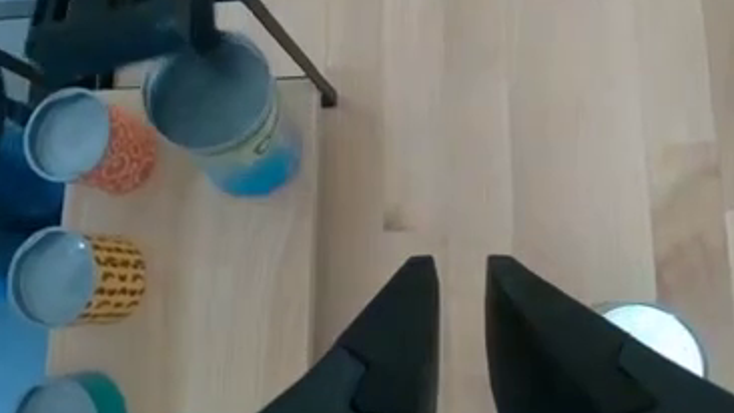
<question>Is the tool tip left of the orange-patterned can at (79, 271)?</question>
<answer>nope</answer>
<question>How much approach distance remains between the fingertips and the orange-patterned can at (79, 271), in centimeters? Reply in plain English.</question>
<answer>26.9 centimetres or so.</answer>
